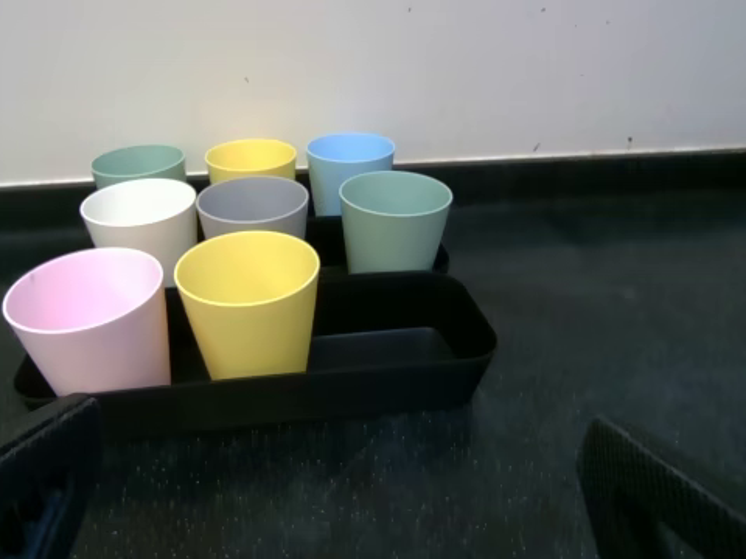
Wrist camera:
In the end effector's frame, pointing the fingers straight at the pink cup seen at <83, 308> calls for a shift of 0.137 metres to the left and 0.061 metres down.
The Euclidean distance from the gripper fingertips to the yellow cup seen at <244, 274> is 0.205 metres.
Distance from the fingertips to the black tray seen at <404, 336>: 0.252 metres.
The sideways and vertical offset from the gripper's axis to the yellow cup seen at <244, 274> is 0.054 metres to the left and 0.053 metres down.
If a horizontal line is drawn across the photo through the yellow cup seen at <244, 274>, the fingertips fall below it.
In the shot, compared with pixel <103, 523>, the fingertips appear higher.
